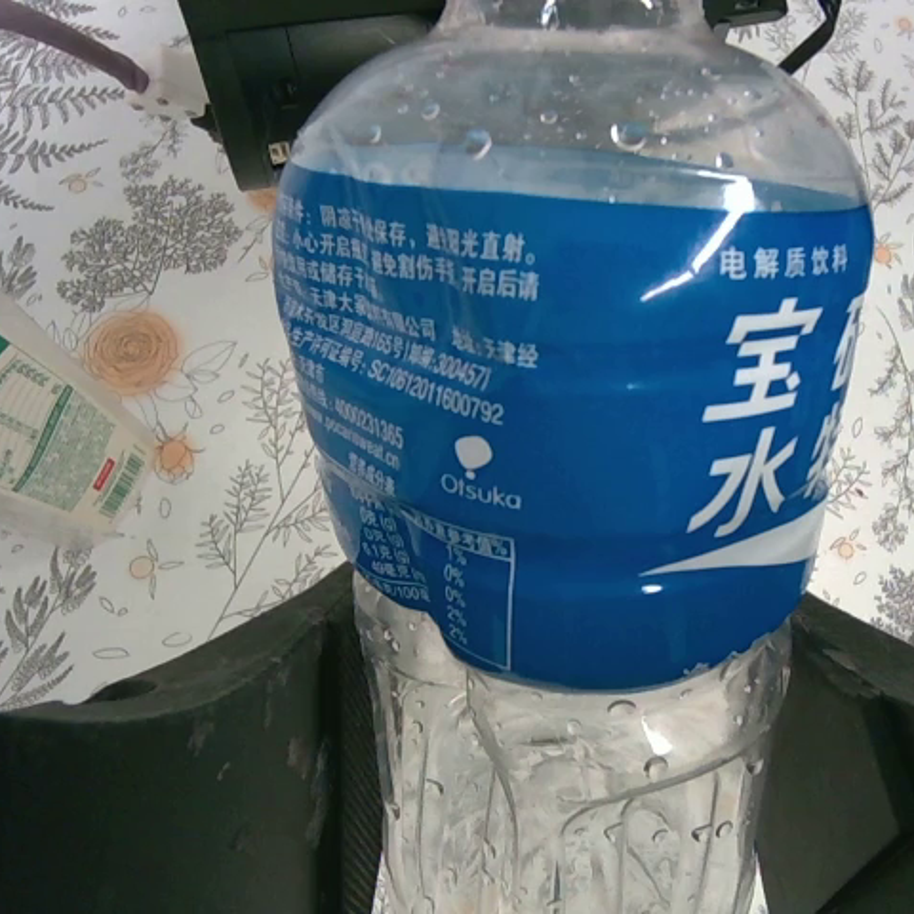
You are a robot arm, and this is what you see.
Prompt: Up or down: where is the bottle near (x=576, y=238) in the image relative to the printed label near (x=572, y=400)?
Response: Up

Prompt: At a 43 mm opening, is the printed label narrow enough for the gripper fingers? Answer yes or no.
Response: No

